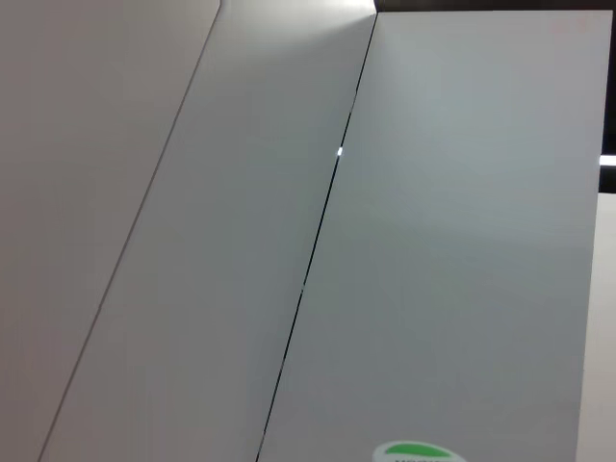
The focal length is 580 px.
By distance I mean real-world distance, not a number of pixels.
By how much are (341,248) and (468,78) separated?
392mm

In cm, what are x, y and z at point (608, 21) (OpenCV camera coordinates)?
(53.4, -36.9, 102.6)

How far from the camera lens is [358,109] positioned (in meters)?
1.085

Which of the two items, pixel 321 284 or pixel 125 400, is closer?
pixel 125 400

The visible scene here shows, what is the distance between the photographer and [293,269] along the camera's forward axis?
891 mm

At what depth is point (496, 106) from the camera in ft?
3.295

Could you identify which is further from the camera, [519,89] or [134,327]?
[519,89]

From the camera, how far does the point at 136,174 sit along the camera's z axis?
54.4 cm

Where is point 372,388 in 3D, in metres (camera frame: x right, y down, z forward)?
(0.100, 0.218, 0.826)

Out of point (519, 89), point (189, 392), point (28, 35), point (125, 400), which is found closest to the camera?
point (28, 35)

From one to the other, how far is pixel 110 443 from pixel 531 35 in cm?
95.2

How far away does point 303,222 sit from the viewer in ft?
2.988

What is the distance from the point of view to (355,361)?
853 mm

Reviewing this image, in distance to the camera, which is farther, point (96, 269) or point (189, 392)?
point (189, 392)

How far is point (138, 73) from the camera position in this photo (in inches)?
21.05

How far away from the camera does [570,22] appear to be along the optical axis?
1.046m

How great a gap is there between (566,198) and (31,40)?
75.8 centimetres

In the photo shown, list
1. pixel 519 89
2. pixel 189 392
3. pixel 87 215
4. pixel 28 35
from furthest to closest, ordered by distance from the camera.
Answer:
pixel 519 89 → pixel 189 392 → pixel 87 215 → pixel 28 35

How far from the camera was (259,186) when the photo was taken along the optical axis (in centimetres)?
76.7

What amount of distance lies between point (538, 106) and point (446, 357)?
45.8cm

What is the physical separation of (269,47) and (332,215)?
0.324 metres

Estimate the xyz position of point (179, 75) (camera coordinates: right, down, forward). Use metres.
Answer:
(-0.122, -0.159, 0.591)

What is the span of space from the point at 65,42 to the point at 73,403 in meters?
0.294
